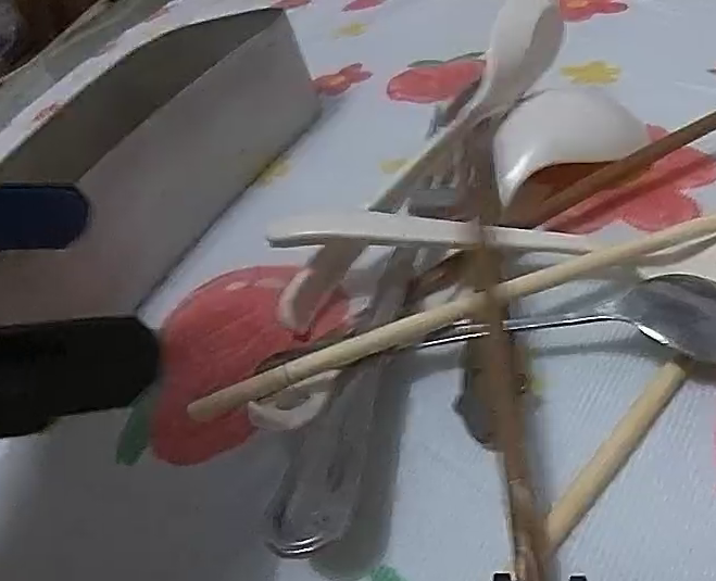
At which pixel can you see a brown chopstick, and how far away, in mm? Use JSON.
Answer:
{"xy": [505, 399], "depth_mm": 153}

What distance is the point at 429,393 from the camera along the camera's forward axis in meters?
0.167

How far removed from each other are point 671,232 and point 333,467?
106mm

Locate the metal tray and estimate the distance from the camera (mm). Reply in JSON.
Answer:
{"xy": [152, 149], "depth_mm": 240}

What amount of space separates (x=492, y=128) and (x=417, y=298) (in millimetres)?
64

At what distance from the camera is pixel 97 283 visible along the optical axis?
0.230 m

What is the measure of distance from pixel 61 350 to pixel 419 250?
108 mm

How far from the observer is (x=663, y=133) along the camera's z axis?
221 millimetres

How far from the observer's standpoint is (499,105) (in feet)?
0.685

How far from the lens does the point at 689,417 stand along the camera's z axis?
0.136 m

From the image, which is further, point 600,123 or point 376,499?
point 600,123

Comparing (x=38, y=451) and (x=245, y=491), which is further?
(x=38, y=451)

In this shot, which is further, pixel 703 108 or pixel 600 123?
pixel 703 108

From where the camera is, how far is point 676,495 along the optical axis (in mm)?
123

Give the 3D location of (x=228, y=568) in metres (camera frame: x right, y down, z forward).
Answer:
(-0.034, 0.064, 0.151)

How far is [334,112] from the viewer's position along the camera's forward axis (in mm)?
313

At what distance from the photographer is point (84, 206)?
18.3 cm

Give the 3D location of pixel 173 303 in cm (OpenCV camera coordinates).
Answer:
(-6.8, 0.2, 24.1)

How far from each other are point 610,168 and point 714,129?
0.044 m
